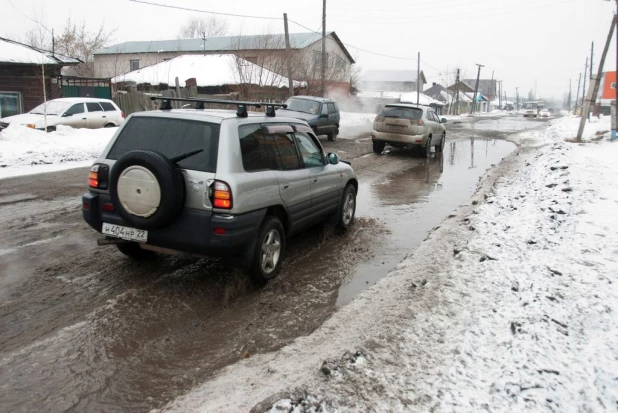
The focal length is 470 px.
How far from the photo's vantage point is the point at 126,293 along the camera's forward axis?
14.5 feet

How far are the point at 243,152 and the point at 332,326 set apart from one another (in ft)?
5.85

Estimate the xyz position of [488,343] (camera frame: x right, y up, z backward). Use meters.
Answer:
(1.25, -0.96, -3.27)

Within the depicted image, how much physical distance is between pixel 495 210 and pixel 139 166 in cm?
551

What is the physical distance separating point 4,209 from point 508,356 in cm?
736

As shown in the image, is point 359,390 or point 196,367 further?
point 196,367

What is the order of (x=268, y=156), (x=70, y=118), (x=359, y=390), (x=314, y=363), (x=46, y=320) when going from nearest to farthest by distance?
1. (x=359, y=390)
2. (x=314, y=363)
3. (x=46, y=320)
4. (x=268, y=156)
5. (x=70, y=118)

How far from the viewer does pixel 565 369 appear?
289 centimetres

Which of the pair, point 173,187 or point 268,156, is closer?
point 173,187

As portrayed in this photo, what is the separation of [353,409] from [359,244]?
398cm

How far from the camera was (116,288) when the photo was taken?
14.9ft

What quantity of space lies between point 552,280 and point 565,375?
1579 mm

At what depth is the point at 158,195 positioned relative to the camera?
4.03 m

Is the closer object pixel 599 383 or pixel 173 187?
pixel 599 383

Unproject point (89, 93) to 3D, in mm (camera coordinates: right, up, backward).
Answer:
(-11836, 6093, -25281)

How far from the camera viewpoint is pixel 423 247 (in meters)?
6.12

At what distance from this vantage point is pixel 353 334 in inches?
146

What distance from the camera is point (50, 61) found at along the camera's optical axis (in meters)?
20.0

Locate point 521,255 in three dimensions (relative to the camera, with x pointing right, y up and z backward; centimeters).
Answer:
(228, -53, -504)

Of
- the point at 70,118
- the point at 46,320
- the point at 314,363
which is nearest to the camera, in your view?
the point at 314,363

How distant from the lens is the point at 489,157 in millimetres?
16953

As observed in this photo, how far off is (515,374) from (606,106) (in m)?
73.8

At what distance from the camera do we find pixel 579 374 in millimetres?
2846
